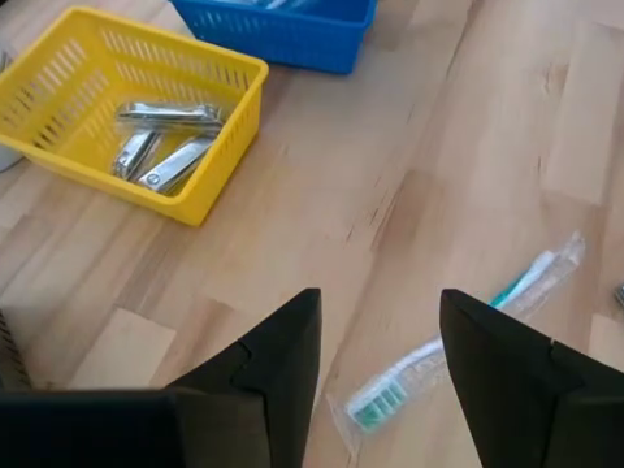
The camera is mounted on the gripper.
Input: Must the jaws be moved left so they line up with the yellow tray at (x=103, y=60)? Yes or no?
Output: yes
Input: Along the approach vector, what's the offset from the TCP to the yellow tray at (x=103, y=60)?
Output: 23.9 centimetres along the approach axis.
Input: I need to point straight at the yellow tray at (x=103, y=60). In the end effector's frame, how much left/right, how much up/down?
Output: Move 19.1 centimetres left and 7.4 centimetres up.
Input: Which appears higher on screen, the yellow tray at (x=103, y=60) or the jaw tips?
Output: In the 2D image, the yellow tray at (x=103, y=60) appears higher than the jaw tips.
